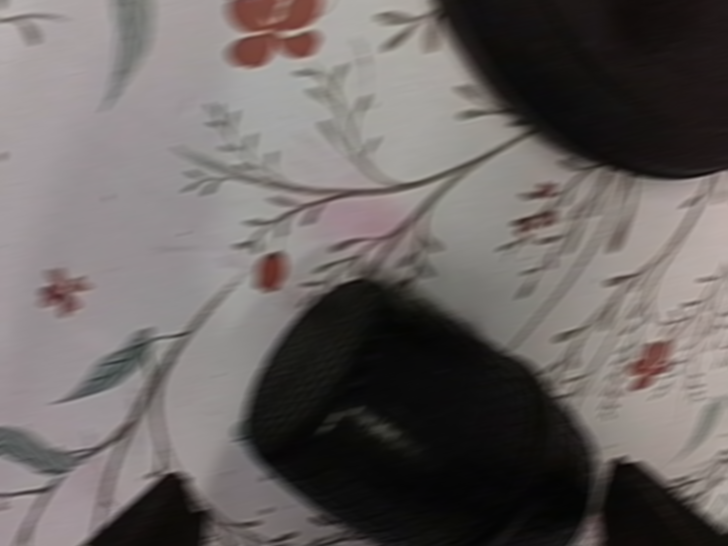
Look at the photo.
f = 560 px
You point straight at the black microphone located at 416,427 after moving 0.002 meters right and 0.027 meters up.
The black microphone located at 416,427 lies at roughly 0.078 meters from the camera.
